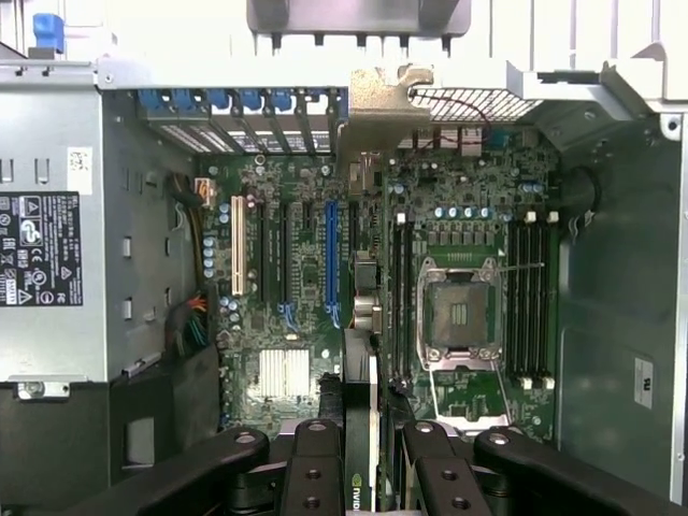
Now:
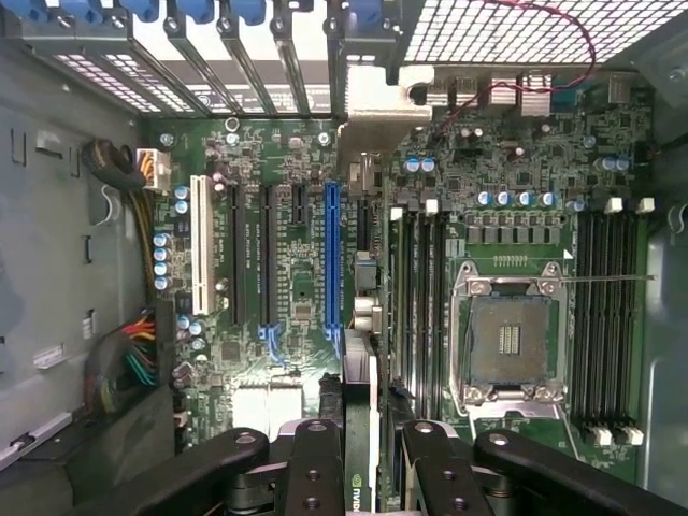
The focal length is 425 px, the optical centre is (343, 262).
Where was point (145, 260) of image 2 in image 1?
[196, 256]
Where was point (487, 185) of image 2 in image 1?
[442, 202]
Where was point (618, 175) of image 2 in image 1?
[537, 195]
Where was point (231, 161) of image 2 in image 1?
[259, 186]
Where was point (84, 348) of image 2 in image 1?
[164, 313]
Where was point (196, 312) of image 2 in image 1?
[234, 293]
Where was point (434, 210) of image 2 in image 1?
[403, 220]
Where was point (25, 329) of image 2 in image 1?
[140, 294]
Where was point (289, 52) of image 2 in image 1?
[304, 123]
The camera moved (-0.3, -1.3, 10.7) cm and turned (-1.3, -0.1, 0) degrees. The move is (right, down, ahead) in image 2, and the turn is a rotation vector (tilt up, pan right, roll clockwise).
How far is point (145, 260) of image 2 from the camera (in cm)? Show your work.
Match in image 1: (196, 256)
Lens distortion: small
Corrected for the turn = (196, 256) rotated by (1.3, 0.1, 0) degrees = (197, 246)
Shift in x = 197 - 145 = 52 px
Pixels from centre = 197 - 343 = -146 px
Depth = (focal length × move right - pixels from centre × move ahead) / shift = (425 × (-0.3) - (-146) × 10.7) / 52 = (-127.5 - (-1562.2)) / 52 = 1434.7 / 52 = 27.6 cm
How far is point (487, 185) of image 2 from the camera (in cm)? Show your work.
Match in image 1: (442, 202)
Lens distortion: small
Corrected for the turn = (442, 202) rotated by (1.3, 0.1, 0) degrees = (443, 192)
Shift in x = 443 - 487 = -44 px
Pixels from centre = 443 - 343 = 100 px
Depth = (focal length × move right - pixels from centre × move ahead) / shift = (425 × (-0.3) - 100 × 10.7) / (-44) = (-127.5 - 1070) / (-44) = -1197.5 / (-44) = 27.2 cm
